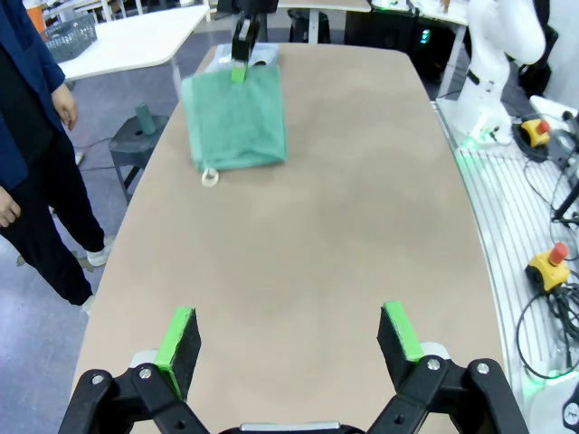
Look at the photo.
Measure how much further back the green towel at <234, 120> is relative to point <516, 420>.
18.9 in
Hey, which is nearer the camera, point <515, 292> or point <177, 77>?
point <515, 292>
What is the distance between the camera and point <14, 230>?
29.0 in
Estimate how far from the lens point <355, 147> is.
23.8 in
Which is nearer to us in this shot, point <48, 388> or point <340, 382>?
point <340, 382>
